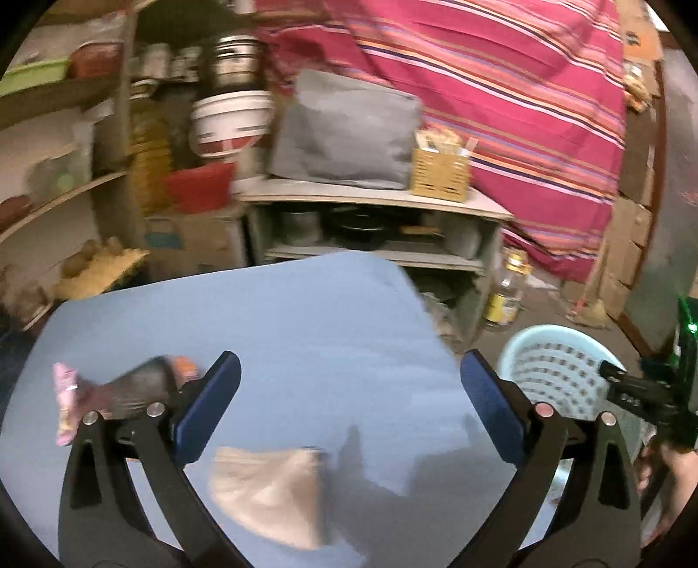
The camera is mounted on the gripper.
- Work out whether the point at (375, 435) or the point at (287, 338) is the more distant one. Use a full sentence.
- Checking the point at (375, 435) against the point at (287, 338), the farther from the camera turns out to be the point at (287, 338).
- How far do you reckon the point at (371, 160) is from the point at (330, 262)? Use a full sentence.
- Measured in 3D, the distance from the point at (371, 160) to the point at (330, 262) is 40.6 cm.
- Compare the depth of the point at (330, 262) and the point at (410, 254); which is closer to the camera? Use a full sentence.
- In this photo, of the point at (330, 262) and the point at (410, 254), the one closer to the camera is the point at (330, 262).
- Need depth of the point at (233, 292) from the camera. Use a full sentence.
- In camera coordinates, the point at (233, 292) has a depth of 39.7 cm.
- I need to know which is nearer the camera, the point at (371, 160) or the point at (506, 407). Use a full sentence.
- For the point at (371, 160) versus the point at (506, 407), closer to the camera is the point at (506, 407).
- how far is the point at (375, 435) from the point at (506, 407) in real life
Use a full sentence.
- distance from the point at (506, 407) to the point at (375, 435) is roughly 18.3 cm
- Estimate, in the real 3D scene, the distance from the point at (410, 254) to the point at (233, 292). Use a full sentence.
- Measured point to point, the point at (410, 254) and the point at (233, 292) are 59.0 cm apart.
